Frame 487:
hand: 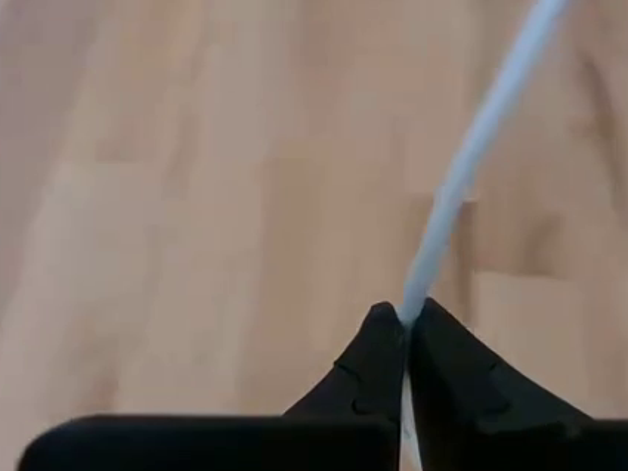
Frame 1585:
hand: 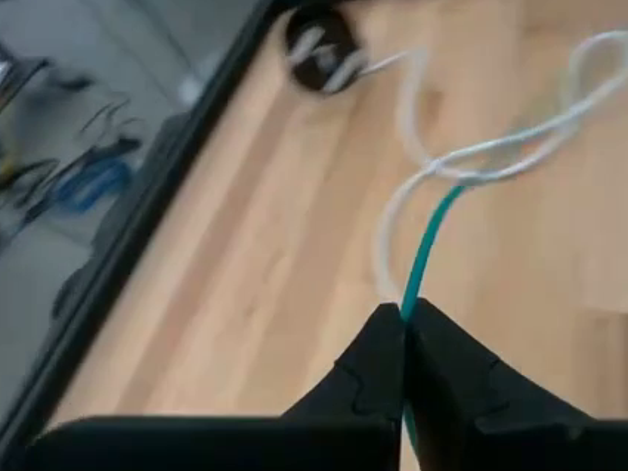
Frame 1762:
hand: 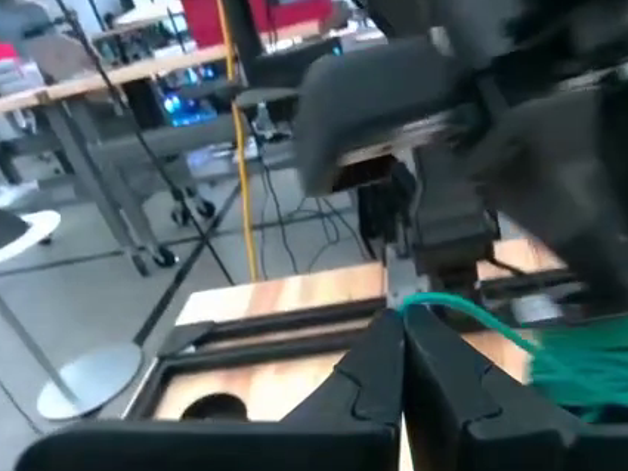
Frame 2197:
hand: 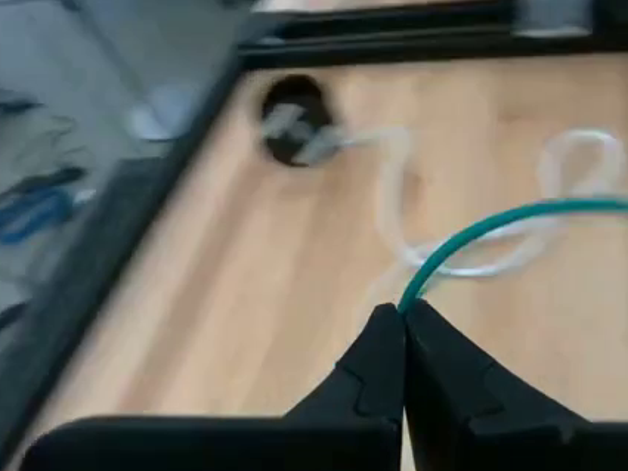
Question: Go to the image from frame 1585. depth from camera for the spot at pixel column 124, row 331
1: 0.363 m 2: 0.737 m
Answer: 1: 0.363 m

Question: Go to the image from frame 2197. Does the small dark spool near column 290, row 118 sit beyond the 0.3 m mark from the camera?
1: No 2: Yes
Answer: 2: Yes

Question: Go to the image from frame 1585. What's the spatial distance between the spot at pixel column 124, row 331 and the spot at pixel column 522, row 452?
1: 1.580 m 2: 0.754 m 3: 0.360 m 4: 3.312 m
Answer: 3: 0.360 m

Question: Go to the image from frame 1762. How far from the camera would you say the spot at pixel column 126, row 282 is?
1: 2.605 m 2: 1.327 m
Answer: 1: 2.605 m

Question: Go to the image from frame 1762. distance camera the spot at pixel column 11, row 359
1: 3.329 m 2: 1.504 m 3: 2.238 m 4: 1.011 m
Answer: 3: 2.238 m

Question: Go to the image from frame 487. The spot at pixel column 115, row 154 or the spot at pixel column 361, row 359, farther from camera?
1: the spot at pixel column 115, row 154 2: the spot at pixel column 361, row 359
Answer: 1: the spot at pixel column 115, row 154

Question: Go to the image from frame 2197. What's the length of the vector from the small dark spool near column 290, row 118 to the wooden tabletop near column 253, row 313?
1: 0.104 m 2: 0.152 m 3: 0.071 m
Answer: 2: 0.152 m

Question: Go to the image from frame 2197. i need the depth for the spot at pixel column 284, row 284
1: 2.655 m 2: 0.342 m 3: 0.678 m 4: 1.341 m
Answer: 2: 0.342 m

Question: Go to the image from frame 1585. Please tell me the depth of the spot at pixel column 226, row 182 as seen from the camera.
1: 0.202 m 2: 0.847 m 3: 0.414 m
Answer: 3: 0.414 m

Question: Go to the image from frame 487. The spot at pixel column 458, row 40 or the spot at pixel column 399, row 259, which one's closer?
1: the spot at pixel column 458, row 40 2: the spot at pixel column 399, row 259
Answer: 2: the spot at pixel column 399, row 259

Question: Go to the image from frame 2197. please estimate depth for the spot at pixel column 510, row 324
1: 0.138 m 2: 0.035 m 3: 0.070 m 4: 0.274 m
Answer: 4: 0.274 m

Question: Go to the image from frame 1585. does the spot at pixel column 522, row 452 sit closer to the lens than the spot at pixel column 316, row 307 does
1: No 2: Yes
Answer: 2: Yes

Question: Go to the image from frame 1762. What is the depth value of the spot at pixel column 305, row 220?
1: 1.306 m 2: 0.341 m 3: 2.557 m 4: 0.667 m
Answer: 3: 2.557 m

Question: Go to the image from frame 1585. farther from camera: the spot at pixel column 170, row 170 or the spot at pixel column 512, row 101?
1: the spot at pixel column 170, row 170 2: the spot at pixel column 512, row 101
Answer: 1: the spot at pixel column 170, row 170

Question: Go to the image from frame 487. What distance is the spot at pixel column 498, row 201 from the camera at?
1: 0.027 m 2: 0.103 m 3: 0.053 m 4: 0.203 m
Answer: 4: 0.203 m

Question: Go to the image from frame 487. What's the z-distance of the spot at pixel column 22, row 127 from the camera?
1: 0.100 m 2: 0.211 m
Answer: 2: 0.211 m

